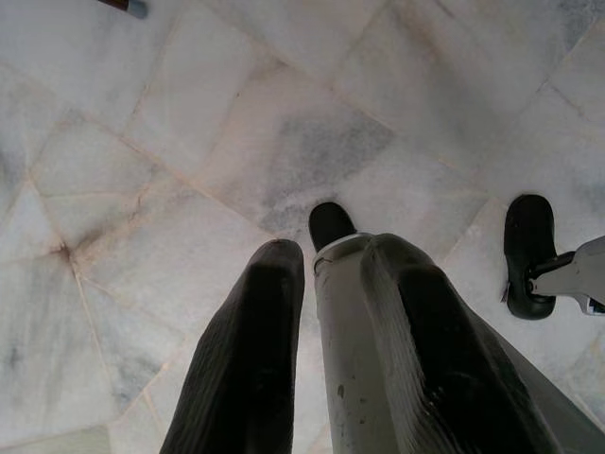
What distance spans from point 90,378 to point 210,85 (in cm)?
55.6

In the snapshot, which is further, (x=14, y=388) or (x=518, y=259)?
(x=14, y=388)

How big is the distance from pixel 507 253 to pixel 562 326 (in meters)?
0.159

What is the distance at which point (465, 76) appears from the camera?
0.609m

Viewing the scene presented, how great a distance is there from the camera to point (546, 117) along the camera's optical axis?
0.607 meters

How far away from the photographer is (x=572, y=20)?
0.594 metres

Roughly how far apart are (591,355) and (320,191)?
1.714ft

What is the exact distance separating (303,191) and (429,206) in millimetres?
206

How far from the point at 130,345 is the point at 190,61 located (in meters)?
0.499

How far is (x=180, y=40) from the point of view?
24.96 inches

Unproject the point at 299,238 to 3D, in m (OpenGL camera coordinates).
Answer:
(-0.011, -0.016, -0.642)

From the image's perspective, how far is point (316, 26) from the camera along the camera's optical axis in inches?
24.36

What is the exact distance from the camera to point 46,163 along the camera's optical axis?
0.662 m

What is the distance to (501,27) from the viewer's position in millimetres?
601

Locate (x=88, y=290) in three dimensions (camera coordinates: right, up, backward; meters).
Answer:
(-0.381, -0.108, -0.676)

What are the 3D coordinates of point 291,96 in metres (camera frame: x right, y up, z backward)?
(-0.023, 0.217, -0.627)

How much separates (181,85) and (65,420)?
63.0 centimetres

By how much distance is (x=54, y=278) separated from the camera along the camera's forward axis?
2.224 ft

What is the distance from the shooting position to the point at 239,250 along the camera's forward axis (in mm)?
650
